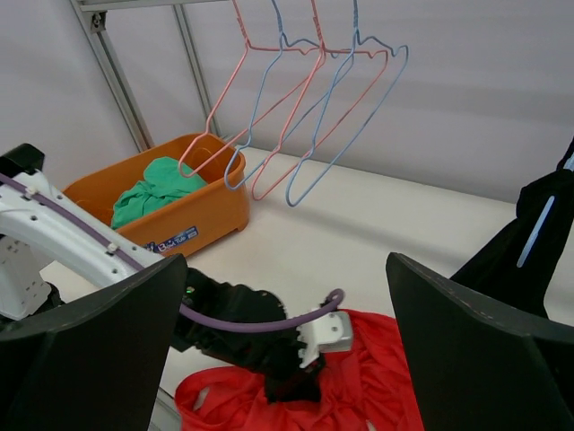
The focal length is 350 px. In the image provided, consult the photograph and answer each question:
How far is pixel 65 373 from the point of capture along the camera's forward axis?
7.1 centimetres

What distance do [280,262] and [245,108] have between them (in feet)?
1.959

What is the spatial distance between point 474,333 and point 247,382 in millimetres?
478

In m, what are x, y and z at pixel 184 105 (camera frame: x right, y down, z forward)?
(-0.338, -0.374, 1.138)

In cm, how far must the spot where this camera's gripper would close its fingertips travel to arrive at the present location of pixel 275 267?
59.2

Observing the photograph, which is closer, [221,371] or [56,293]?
[221,371]

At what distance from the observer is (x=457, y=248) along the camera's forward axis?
2.324 feet

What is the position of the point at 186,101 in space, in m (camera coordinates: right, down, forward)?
(-0.333, -0.386, 1.140)

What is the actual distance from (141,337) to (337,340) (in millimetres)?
326

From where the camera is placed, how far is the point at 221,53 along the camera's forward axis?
1.032 meters

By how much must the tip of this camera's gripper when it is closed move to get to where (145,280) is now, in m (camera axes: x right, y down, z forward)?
(-0.043, 0.001, -0.040)

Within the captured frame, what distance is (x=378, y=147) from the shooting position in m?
0.930

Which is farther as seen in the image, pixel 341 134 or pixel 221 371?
pixel 341 134

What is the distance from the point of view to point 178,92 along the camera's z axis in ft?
3.625

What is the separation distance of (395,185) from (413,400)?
0.561 metres

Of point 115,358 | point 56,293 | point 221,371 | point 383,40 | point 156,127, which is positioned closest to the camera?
point 115,358

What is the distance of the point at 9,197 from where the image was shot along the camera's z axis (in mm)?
334

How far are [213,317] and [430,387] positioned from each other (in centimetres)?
30.2

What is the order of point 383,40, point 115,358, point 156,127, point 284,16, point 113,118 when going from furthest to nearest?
1. point 156,127
2. point 113,118
3. point 284,16
4. point 383,40
5. point 115,358

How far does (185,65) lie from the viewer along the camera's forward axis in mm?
1096

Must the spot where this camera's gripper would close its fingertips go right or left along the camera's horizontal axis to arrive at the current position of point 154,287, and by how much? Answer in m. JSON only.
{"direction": "left", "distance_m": 0.043}

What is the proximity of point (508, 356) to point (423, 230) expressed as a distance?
73.9cm

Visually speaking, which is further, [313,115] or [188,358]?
[313,115]

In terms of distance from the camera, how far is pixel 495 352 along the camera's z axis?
72 millimetres

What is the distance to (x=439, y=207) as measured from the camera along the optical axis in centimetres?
80.9

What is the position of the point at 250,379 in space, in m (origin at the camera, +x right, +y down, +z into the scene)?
(-0.053, 0.228, 0.500)

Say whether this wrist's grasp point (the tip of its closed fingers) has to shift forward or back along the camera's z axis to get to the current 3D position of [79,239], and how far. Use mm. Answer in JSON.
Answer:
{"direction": "forward", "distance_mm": 205}
